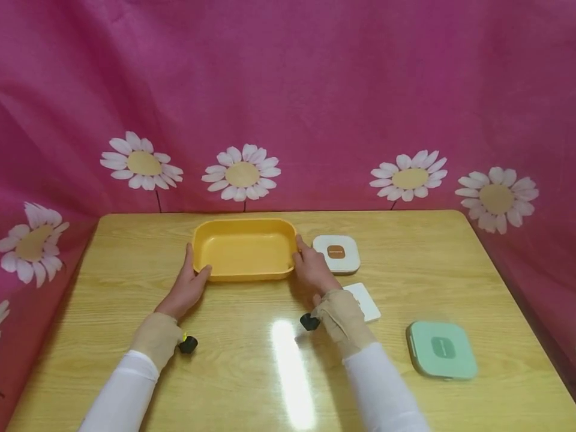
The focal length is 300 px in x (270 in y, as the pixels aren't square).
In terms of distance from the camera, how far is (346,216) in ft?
2.766

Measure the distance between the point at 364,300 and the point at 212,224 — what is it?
0.389m

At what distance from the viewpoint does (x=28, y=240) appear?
45.2 cm

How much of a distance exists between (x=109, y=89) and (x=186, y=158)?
191 millimetres

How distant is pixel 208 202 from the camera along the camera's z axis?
0.761m

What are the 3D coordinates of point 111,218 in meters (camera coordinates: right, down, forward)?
(-0.470, 0.008, 0.758)

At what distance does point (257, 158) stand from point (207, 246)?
0.872ft

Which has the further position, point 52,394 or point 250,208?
point 250,208

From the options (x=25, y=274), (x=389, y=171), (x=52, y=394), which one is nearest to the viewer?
(x=25, y=274)

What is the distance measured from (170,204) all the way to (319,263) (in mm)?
430

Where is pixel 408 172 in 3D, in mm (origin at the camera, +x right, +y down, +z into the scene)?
(276, -110, 728)

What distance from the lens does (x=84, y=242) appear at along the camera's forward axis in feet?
2.252

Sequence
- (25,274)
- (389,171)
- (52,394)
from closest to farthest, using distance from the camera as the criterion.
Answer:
(25,274) → (52,394) → (389,171)

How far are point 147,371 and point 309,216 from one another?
54.5cm

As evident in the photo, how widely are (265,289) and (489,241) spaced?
561 millimetres

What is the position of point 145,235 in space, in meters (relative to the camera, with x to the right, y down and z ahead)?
(-0.368, 0.055, 0.741)

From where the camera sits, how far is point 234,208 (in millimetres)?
789

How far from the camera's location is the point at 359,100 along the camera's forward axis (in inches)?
22.67

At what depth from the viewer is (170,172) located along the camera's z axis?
25.41 inches

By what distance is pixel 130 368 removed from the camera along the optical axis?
42.7 cm

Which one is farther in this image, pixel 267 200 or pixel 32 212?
pixel 267 200

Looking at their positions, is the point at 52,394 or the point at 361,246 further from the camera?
the point at 361,246

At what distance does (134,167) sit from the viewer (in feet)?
2.115
